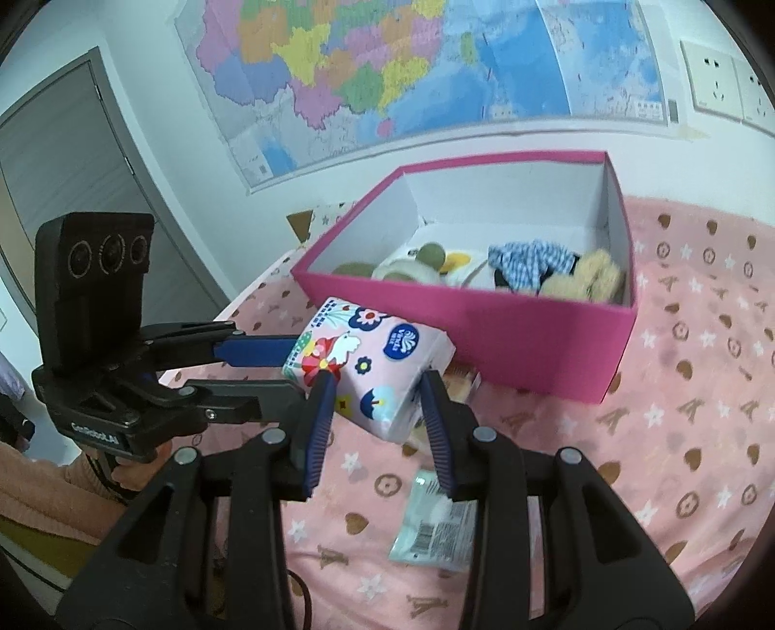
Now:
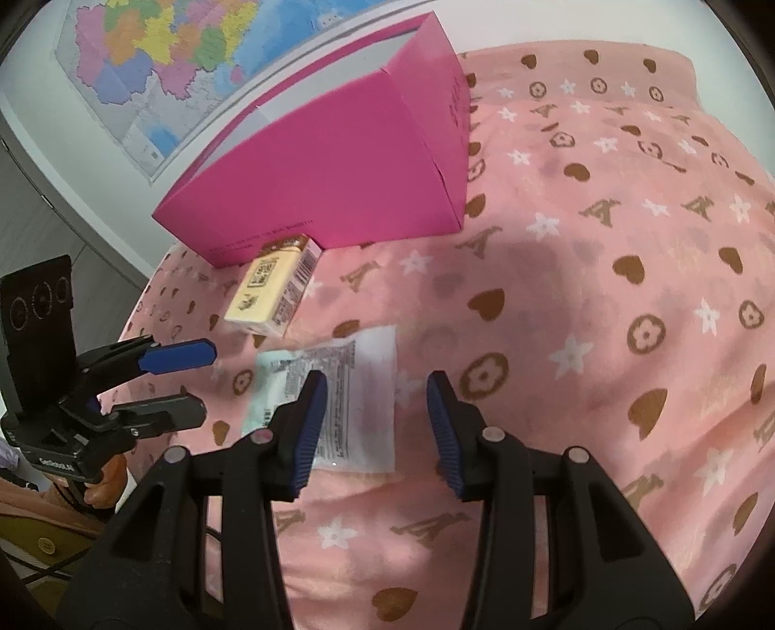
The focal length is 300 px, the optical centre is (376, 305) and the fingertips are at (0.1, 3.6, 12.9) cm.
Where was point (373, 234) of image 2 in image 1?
[528, 382]
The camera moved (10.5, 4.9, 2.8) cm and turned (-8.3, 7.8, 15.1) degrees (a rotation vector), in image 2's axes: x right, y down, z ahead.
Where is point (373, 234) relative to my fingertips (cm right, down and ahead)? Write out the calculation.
In image 1: (528, 382)
Lens distortion: too large to triangulate
Estimated depth: about 19.6 cm
Right of the camera = (x - centre x) * depth / focal length = (373 - 376) * 19.6 / 300 = -0.2 cm
Down from the camera = (y - centre y) * depth / focal length = (234 - 305) * 19.6 / 300 = -4.6 cm
From the fingertips = (right, down, depth) - fingertips = (-0.2, -4.6, 19.6) - (0.1, 3.6, 12.9) = (-0.3, -8.2, 6.7) cm
Between the fingers? no
